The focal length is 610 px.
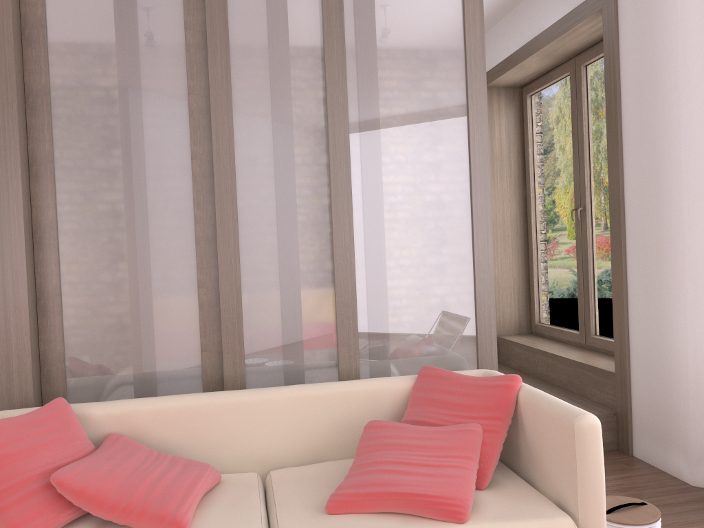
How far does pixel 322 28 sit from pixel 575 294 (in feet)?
10.2

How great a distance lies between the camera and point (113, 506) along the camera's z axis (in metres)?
1.99

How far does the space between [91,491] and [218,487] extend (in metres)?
0.51

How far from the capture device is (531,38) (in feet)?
15.5

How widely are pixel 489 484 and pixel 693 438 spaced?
1.61 m

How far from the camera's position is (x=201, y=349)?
9.37ft

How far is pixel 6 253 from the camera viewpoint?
260 cm

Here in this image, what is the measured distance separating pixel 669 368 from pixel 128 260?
114 inches

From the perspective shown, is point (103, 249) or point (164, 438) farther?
point (103, 249)

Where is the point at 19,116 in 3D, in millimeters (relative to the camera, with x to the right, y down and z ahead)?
(-1430, -634, 2622)

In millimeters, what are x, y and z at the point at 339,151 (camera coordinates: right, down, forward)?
(-57, -529, 2871)

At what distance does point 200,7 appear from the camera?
2834 millimetres

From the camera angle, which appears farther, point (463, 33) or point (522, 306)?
point (522, 306)

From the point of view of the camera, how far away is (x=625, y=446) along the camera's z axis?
12.3 feet

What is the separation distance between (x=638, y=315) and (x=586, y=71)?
201 centimetres

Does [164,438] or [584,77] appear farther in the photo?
[584,77]

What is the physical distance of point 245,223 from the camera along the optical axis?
9.37 ft

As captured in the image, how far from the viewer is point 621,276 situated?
3711mm

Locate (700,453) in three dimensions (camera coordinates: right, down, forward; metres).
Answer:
(1.84, 1.00, 3.21)

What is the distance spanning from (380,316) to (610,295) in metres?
2.30

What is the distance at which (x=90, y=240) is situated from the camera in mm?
2772

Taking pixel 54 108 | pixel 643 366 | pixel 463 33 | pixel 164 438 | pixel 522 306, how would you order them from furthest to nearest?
pixel 522 306 > pixel 643 366 > pixel 463 33 > pixel 54 108 > pixel 164 438

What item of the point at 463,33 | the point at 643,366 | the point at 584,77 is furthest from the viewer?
the point at 584,77
